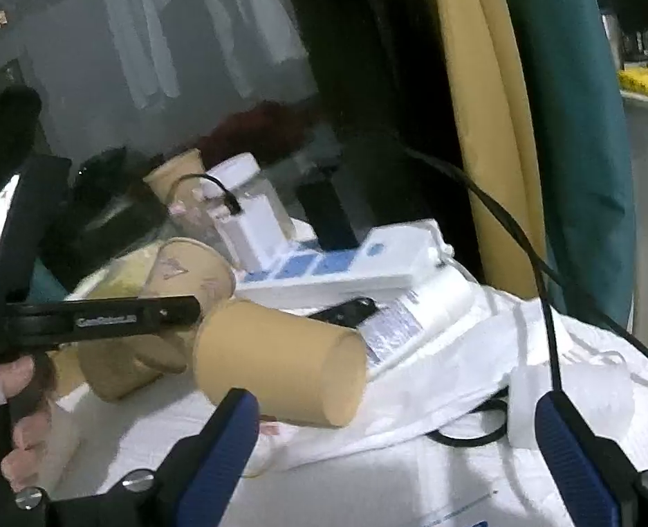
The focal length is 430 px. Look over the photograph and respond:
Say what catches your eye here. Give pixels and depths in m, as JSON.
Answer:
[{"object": "power strip", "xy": [348, 264], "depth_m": 0.334}]

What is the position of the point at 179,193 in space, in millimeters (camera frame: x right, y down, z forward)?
(-167, -79, 461)

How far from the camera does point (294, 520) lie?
0.19 metres

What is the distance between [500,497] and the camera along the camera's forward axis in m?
0.16

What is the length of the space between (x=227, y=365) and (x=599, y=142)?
0.68 metres

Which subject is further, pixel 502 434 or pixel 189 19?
pixel 189 19

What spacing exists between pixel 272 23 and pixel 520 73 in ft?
2.25

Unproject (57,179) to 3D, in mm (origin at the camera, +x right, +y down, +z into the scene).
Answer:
(-151, -47, 201)

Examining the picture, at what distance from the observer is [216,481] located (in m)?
0.09

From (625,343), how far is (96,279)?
0.46 meters

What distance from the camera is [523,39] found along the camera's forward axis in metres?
0.60

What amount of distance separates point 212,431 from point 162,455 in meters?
0.23

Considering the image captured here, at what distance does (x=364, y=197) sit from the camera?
35.5 centimetres

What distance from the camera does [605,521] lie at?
5.7 cm

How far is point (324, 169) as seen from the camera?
33.1 centimetres

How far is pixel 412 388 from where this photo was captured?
21.8 centimetres

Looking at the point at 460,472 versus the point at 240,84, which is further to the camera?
the point at 240,84

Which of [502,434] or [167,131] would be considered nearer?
[502,434]
